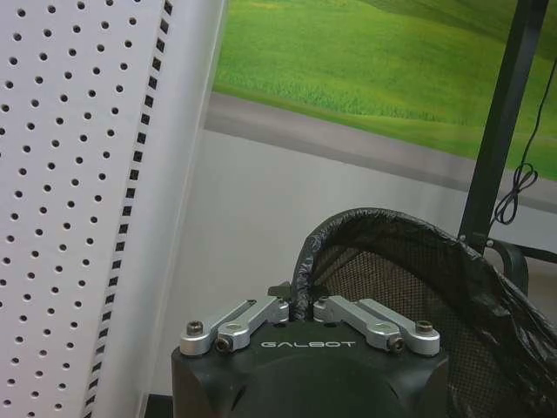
What is the distance between the camera and the surface at 272,278?
a) 378 millimetres
b) 818 millimetres
b) 818 millimetres
How far is the surface at 272,278 located from the surface at 297,71?
a) 281 millimetres
b) 832 millimetres
c) 163 millimetres
d) 483 millimetres
d) 483 millimetres
How far is the surface at 105,62 from me, looking through this camera?
a) 119 millimetres
b) 498 millimetres
c) 243 millimetres
d) 58 millimetres
c) 243 millimetres
The surface at 444,109 and the surface at 105,62: distance?
a) 1548 millimetres
b) 826 millimetres
c) 2899 millimetres
d) 5431 millimetres
b) 826 millimetres
I'm wondering how far the surface at 265,150 is from the surface at 46,286.
a) 409 millimetres
b) 589 millimetres
c) 284 millimetres
d) 849 millimetres
b) 589 millimetres
Is the surface at 444,109 nearer to the point the photo was taken from than the surface at 46,286?
a) Yes
b) No
b) No
In terms of distance from the camera, by what margin does the surface at 297,71 exceed the surface at 50,231?
a) 244 millimetres
b) 51 millimetres
c) 111 millimetres
d) 535 millimetres
d) 535 millimetres
How far from the camera would you say the surface at 265,150 is?
a) 787 millimetres
b) 558 millimetres
c) 395 millimetres
d) 280 millimetres
a) 787 millimetres
